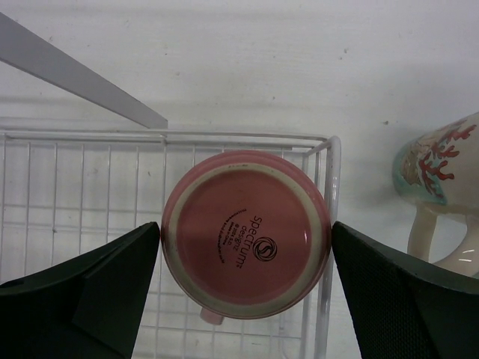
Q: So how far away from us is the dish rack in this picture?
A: Approximately 31.3 cm.
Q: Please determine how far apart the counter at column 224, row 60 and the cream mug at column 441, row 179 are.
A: Approximately 22.3 cm.
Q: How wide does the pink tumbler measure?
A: Approximately 8.4 cm.
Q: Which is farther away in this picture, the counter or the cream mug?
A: The counter.
